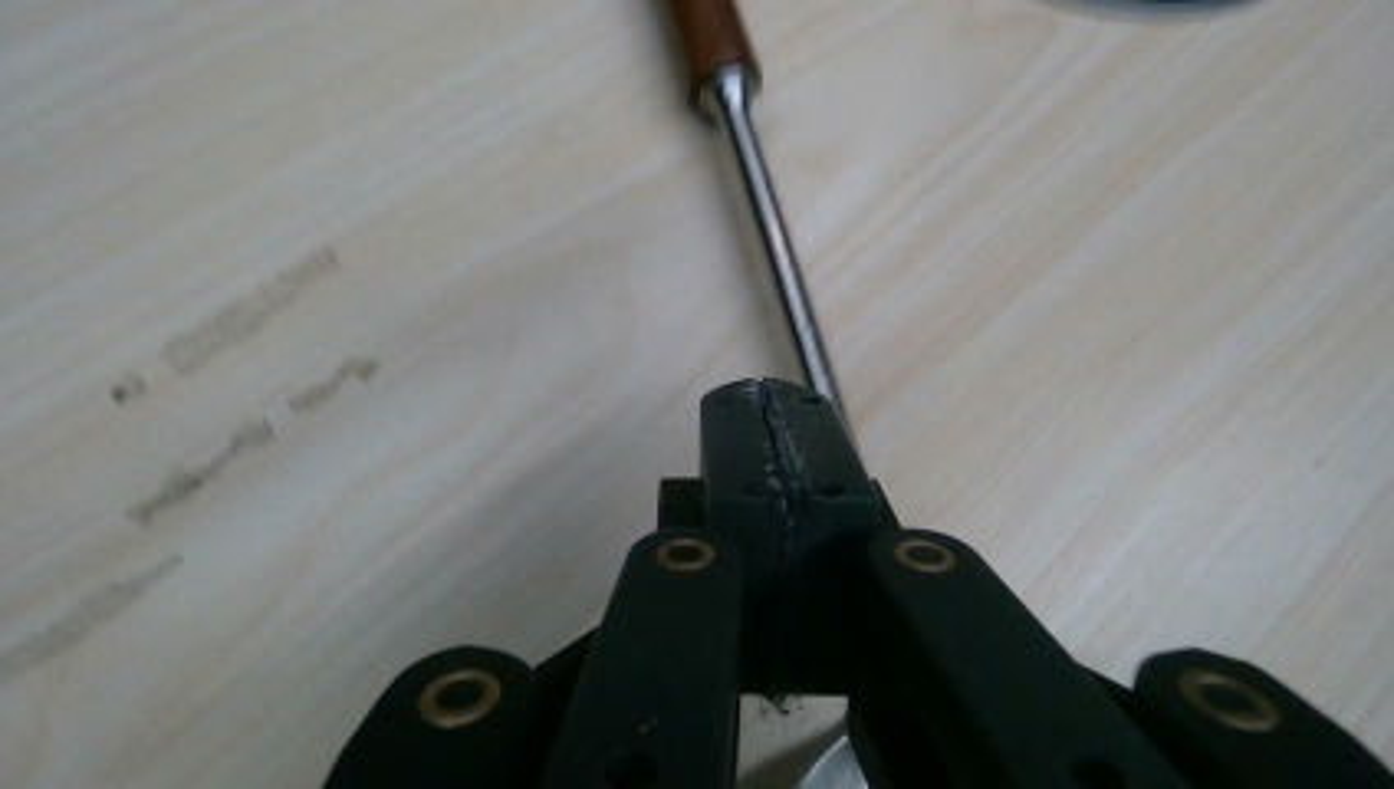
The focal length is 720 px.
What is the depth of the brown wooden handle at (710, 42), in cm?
17.1
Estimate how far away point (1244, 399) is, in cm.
15.8
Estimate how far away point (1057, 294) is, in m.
0.163
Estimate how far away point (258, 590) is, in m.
0.135
